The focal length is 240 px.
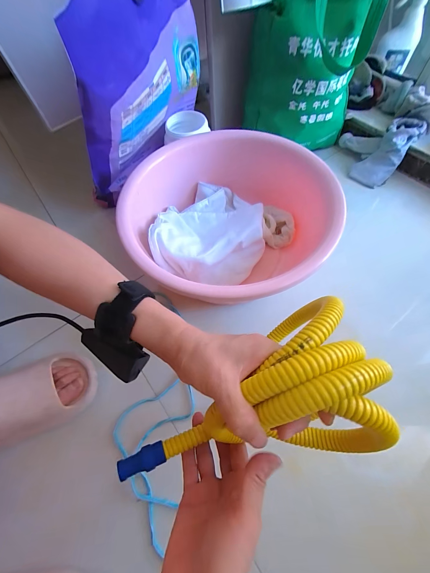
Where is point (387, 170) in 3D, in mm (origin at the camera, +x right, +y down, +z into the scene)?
(438, -295, 618)

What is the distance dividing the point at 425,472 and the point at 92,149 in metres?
0.71

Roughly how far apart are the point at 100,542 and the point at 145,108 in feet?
2.18

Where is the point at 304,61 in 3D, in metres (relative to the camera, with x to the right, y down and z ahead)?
(0.174, -0.438, 0.474)

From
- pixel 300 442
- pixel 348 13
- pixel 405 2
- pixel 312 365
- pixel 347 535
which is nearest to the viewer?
pixel 312 365

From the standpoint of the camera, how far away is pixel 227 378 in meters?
0.18

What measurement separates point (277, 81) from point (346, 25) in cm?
14.6

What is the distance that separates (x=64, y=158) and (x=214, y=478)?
1.64 meters

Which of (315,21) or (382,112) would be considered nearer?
(315,21)

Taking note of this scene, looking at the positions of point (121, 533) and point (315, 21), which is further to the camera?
point (315, 21)

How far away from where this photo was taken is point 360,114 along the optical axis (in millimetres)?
698

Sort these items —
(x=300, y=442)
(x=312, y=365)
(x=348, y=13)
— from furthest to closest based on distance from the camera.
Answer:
(x=348, y=13), (x=300, y=442), (x=312, y=365)

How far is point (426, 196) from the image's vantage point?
0.65m

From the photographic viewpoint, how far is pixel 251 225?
49.3 centimetres

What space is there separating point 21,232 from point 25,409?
0.29 meters

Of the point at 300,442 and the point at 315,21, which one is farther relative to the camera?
the point at 315,21

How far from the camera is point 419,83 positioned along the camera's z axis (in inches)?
24.06

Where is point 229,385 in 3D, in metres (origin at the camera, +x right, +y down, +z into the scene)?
(0.010, 0.072, 0.177)

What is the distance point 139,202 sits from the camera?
0.55m

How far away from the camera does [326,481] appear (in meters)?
0.38

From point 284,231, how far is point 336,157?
354mm

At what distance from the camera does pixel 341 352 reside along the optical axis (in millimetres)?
175

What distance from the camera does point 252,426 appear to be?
0.17m
